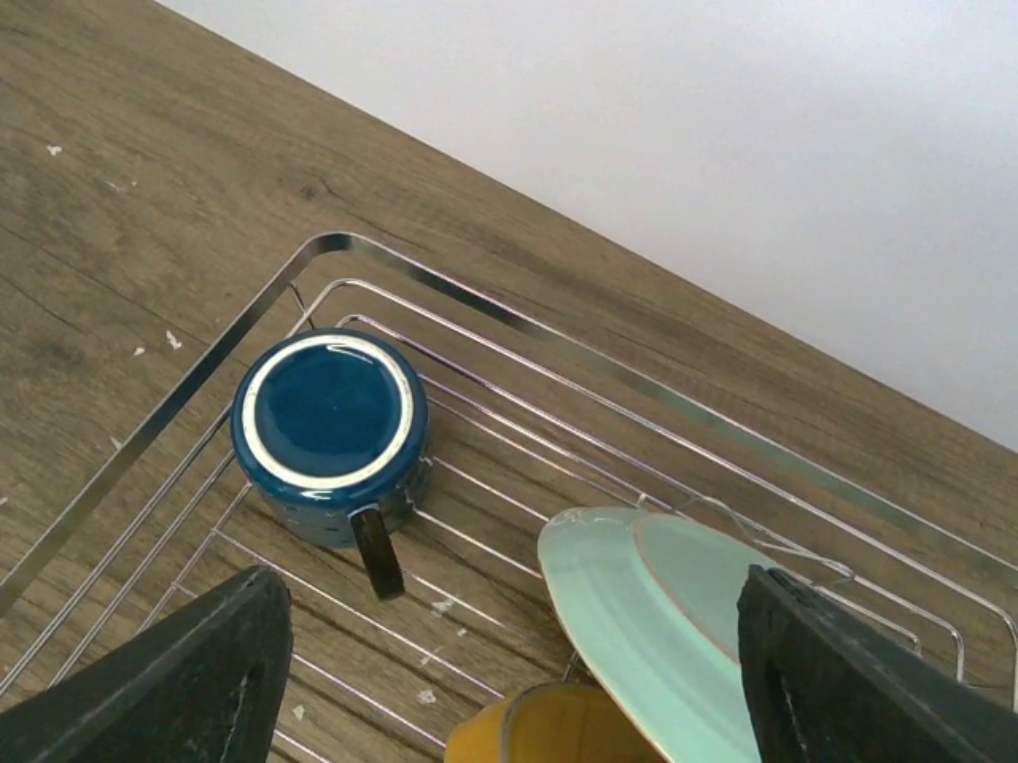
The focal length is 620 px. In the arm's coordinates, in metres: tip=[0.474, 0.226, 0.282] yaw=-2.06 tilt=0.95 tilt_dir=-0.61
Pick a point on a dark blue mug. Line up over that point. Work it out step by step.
Dark blue mug: at (330, 406)
Where the gripper would land: (436, 684)
Error right in the picture ≈ -0.056 m
Error up in the picture ≈ 0.103 m
Picture right, in the arm's axes = (cos(yaw), sin(yaw)) = (cos(-2.06), sin(-2.06)) = (-0.470, -0.883)
Picture up, in the arm's axes = (-sin(yaw), cos(yaw)) = (0.883, -0.470)
Move = error right × picture right + error up × picture up = -0.056 × (-0.470, -0.883) + 0.103 × (0.883, -0.470) = (0.117, 0.001) m
Target = tip + move = (0.474, 0.226) + (0.117, 0.001) = (0.591, 0.227) m
Length of the move = √(0.117² + 0.001²) = 0.117 m
Already lined up (within 0.02 m)? 0.117 ≥ 0.02, so no
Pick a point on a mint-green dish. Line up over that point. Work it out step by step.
Mint-green dish: at (644, 587)
Where the gripper would land: (436, 684)
Error right in the picture ≈ 0.067 m
Error up in the picture ≈ 0.027 m
Picture right, in the arm's axes = (cos(yaw), sin(yaw)) = (cos(-2.06), sin(-2.06)) = (-0.470, -0.883)
Picture up, in the arm's axes = (-sin(yaw), cos(yaw)) = (0.883, -0.470)
Move = error right × picture right + error up × picture up = 0.067 × (-0.470, -0.883) + 0.027 × (0.883, -0.470) = (-0.008, -0.072) m
Target = tip + move = (0.474, 0.226) + (-0.008, -0.072) = (0.466, 0.154) m
Length of the move = √((-0.008)² + (-0.072)²) = 0.072 m
Already lined up (within 0.02 m)? 0.072 ≥ 0.02, so no
